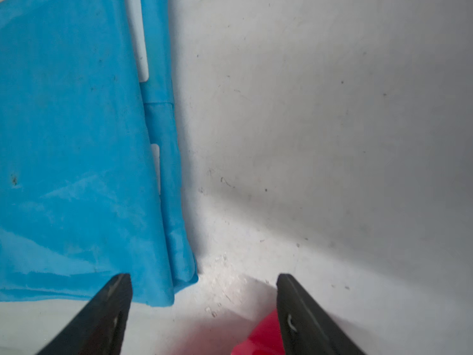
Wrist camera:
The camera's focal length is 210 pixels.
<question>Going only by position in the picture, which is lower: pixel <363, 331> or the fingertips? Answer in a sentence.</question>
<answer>In the picture, pixel <363, 331> appears lower than the fingertips.</answer>
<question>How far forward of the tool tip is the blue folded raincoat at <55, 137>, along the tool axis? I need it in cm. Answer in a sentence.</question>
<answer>Along where the gripper points, the separation between its tips and the blue folded raincoat at <55, 137> is 8.4 centimeters.</answer>
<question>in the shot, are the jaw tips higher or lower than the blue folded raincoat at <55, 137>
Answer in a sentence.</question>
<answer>The jaw tips are lower in the shot.</answer>
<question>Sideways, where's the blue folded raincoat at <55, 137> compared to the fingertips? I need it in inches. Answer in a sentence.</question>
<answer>The lateral move that lines the hand up with the blue folded raincoat at <55, 137> is 4.4 inches to the left.</answer>
